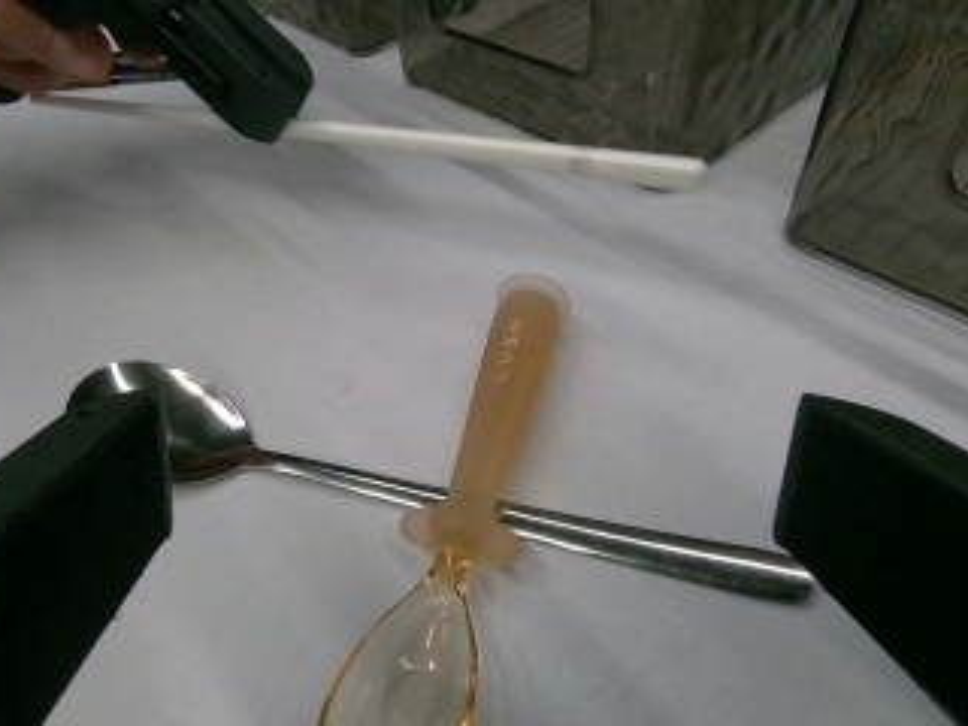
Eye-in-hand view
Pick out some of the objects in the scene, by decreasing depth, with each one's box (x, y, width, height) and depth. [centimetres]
transparent gray plastic bin: [399, 0, 454, 160]; 19.8 cm
silver metal spoon: [70, 360, 744, 242]; 17.7 cm
clear amber spoon: [318, 275, 251, 451]; 13.5 cm

